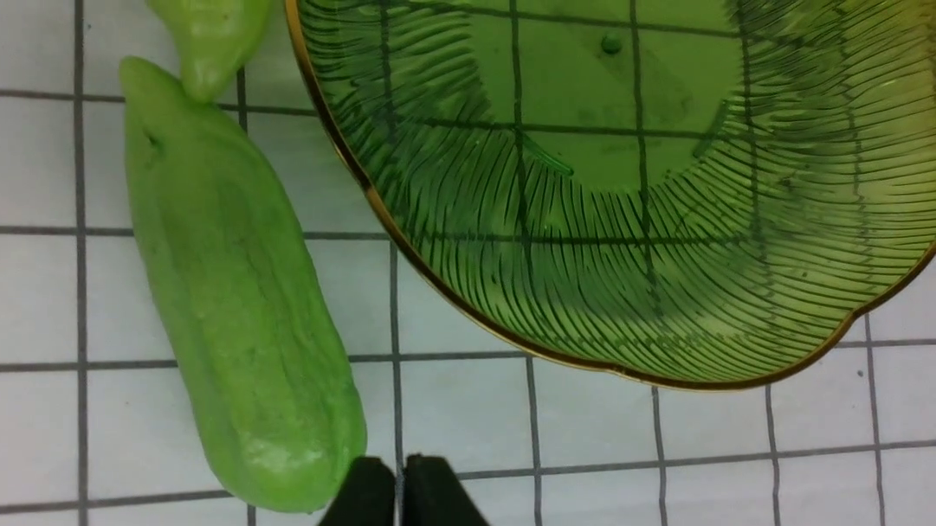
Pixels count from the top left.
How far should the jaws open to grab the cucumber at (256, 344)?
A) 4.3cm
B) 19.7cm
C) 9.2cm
A
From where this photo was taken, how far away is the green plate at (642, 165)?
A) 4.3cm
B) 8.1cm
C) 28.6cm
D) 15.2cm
C
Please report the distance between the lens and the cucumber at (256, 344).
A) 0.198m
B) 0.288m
A
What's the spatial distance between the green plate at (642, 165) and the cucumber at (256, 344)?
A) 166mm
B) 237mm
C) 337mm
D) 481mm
A
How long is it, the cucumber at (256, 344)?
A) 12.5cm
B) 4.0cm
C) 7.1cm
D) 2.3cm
A
